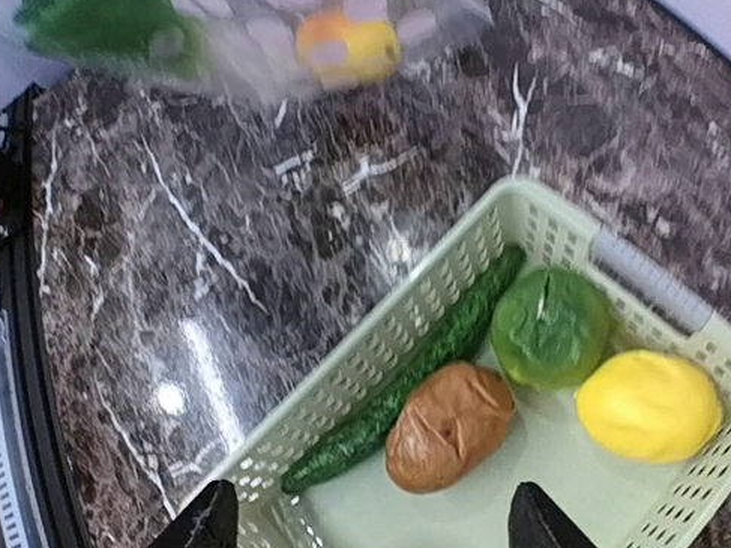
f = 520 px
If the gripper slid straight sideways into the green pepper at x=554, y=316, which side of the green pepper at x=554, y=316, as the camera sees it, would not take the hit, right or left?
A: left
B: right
B
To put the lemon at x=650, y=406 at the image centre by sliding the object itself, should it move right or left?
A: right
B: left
B
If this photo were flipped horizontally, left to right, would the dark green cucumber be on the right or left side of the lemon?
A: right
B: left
A
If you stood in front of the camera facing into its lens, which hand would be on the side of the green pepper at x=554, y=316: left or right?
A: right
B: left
B
